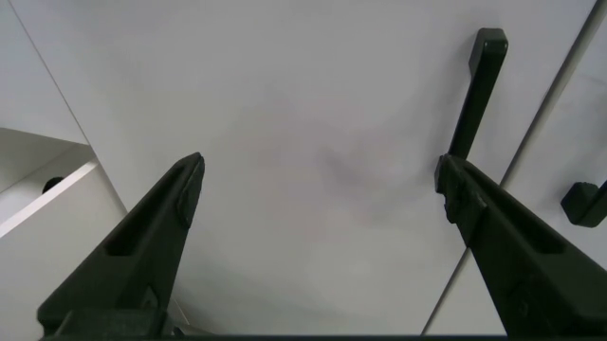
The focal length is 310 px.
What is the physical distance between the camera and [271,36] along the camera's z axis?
195 mm

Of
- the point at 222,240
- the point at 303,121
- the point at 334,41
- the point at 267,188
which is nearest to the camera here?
the point at 334,41

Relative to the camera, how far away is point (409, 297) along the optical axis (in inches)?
12.62

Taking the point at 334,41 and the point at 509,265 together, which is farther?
the point at 334,41

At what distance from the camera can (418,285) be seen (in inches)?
11.92

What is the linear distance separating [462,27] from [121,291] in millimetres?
187

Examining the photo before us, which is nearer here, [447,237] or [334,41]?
[334,41]

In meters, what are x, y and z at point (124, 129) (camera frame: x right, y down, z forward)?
(-0.171, -0.039, 0.297)

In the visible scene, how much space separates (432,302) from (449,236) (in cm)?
10.2

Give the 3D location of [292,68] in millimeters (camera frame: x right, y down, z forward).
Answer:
(-6, -67, 205)

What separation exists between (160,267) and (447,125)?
18.2 centimetres

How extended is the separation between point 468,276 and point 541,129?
6.01 inches

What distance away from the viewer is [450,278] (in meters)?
0.283

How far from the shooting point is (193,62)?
0.738ft

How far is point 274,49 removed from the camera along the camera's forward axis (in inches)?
7.88

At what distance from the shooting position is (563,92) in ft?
0.539

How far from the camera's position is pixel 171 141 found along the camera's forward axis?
0.286m

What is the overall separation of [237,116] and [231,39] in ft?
0.197

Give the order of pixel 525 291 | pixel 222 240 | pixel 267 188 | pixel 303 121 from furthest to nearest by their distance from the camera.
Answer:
pixel 222 240 > pixel 267 188 > pixel 303 121 > pixel 525 291

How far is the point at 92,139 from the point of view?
32.4 cm

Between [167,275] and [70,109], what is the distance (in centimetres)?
30.2

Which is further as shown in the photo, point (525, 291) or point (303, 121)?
point (303, 121)

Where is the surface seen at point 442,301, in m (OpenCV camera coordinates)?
(0.142, 0.134, 0.308)
